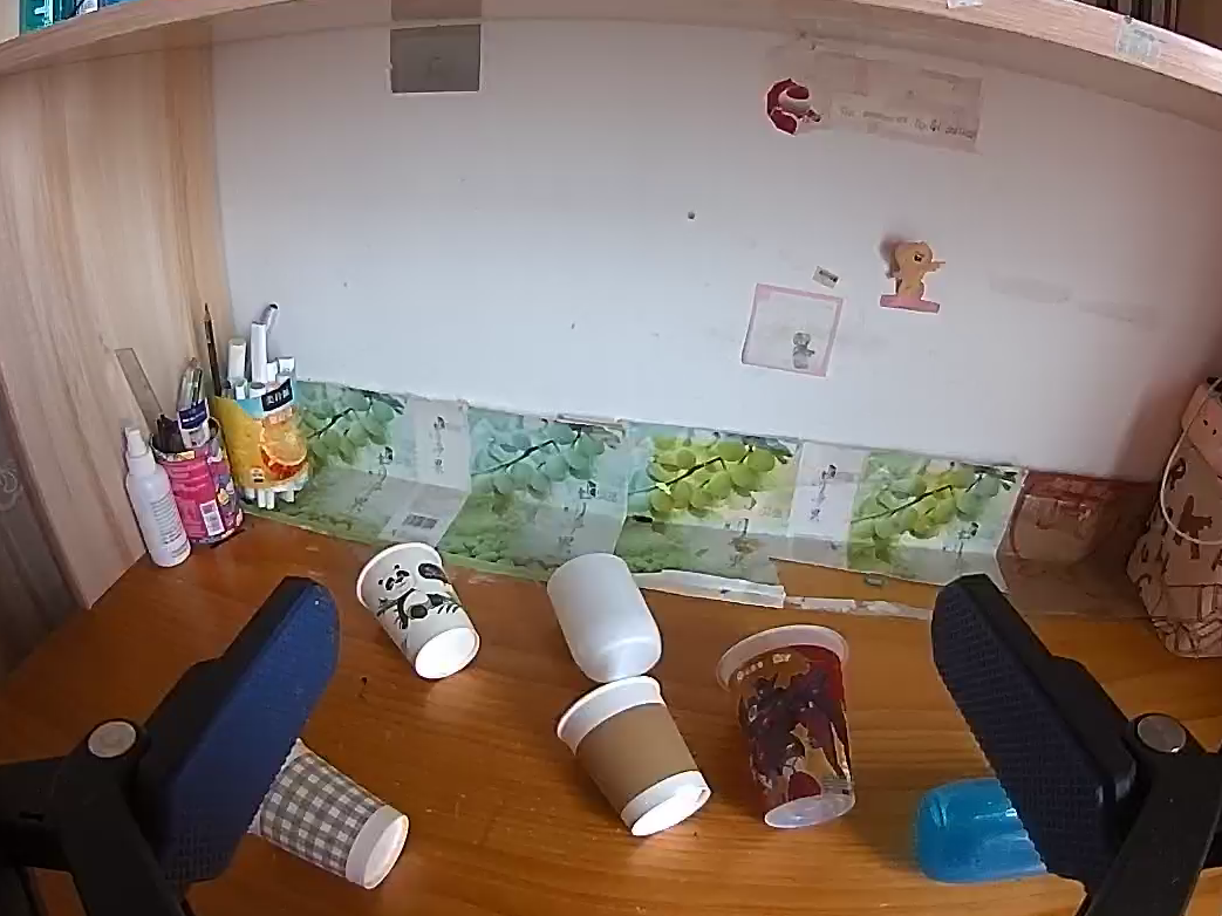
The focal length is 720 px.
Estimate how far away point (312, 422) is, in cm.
71.0
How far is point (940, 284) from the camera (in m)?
0.544
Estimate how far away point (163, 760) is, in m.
0.062
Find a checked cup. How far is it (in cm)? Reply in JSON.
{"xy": [329, 819], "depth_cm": 31.3}
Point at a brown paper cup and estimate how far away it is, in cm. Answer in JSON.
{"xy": [634, 757], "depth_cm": 37.5}
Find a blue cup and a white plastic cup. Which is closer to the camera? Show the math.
Blue cup: pixel (974, 831), depth ≈ 32.3 cm
White plastic cup: pixel (601, 616), depth ≈ 49.0 cm
Comparison: 32.3 < 49.0
Closer to the camera: blue cup
